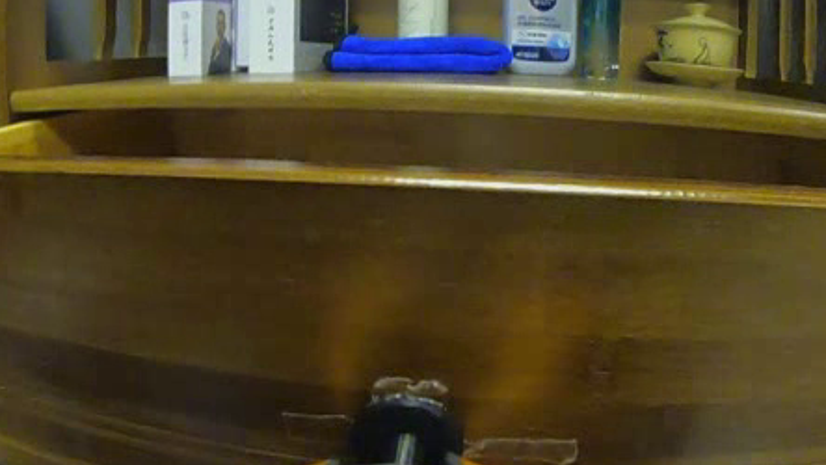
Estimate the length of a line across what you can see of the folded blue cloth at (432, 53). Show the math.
Physical span: about 13.5 cm
Edge pixels: (332, 53), (510, 53)
Span in pixels = 510 - 332 = 178 px
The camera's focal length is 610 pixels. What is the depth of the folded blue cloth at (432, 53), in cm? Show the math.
Depth = focal length * physical span / span in pixels = 610 * 13.5 / 178 = 46.3 cm
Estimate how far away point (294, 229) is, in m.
0.132
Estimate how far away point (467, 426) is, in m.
0.143
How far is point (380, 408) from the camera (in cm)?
13.6
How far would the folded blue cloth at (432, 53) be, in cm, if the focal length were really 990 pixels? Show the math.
Depth = focal length * physical span / span in pixels = 990 * 13.5 / 178 = 75.1 cm
